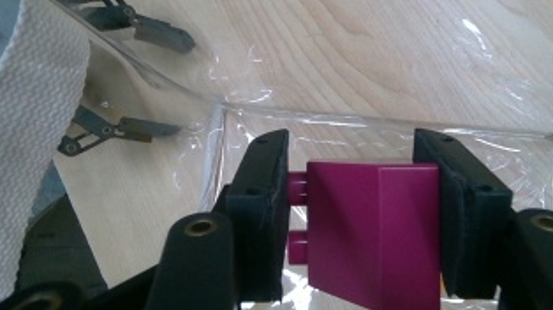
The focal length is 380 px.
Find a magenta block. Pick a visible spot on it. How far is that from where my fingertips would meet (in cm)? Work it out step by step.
Where the fingertips would meet: at (348, 154), depth ≈ 11.2 cm
Magenta block: at (368, 250), depth ≈ 8.5 cm
Forward = object depth - fingertip depth = 8.5 - 11.2 = -2.7 cm
Right of the fingertips ≈ 0.2 cm
Down from the fingertips ≈ 2.0 cm
Total distance = √(forward² + right² + down²) = √((-2.7)² + 0.2² + 2.0²) = 3.4 cm
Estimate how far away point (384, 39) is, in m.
0.272
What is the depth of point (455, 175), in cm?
7.8
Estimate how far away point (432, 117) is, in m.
0.259
